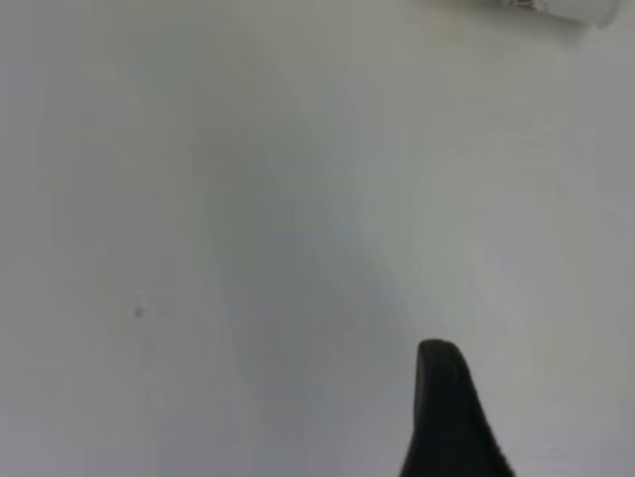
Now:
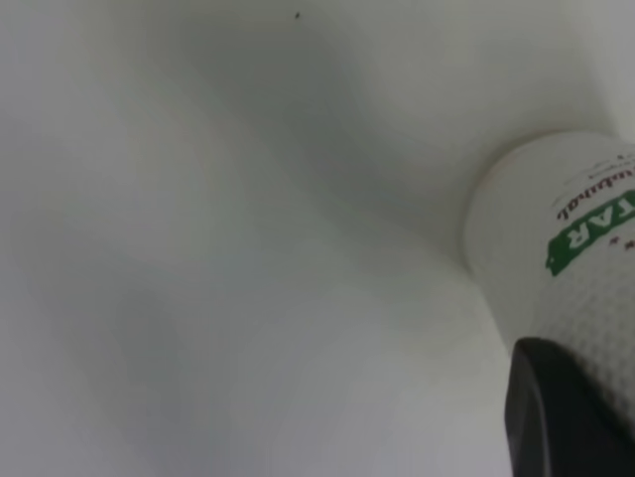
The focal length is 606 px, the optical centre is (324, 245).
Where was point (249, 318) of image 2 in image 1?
[309, 112]
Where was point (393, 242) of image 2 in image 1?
[399, 73]
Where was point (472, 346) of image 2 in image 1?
[444, 145]
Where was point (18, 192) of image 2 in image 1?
[197, 25]
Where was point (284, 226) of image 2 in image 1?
[336, 57]
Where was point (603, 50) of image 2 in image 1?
out of view
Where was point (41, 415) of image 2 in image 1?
[177, 161]
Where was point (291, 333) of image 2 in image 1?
[332, 124]
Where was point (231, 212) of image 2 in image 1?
[308, 46]
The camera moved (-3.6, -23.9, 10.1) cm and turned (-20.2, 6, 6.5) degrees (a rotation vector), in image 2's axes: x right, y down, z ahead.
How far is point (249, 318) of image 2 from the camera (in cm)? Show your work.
In image 1: (309, 112)
Lens distortion: small
Without the rotation = (309, 112) rotated by (20.2, -6, -6.5) degrees = (206, -138)
Disparity in y = -138 - 318 = -456 px
Pixels from centre = -138 - 245 = -383 px
Depth = (focal length × move down - pixels from centre × move ahead) / disparity = (606 × (-23.9) - (-383) × 10.1) / (-456) = (-14483.4 - (-3868.3)) / (-456) = -10615.1 / (-456) = 23.3 cm
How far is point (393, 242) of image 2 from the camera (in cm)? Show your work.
In image 1: (399, 73)
Lens distortion: small
Without the rotation = (399, 73) rotated by (20.2, -6, -6.5) degrees = (305, -199)
Disparity in y = -199 - 242 = -441 px
Pixels from centre = -199 - 245 = -444 px
Depth = (focal length × move down - pixels from centre × move ahead) / disparity = (606 × (-23.9) - (-444) × 10.1) / (-441) = (-14483.4 - (-4484.4)) / (-441) = -9999 / (-441) = 22.7 cm
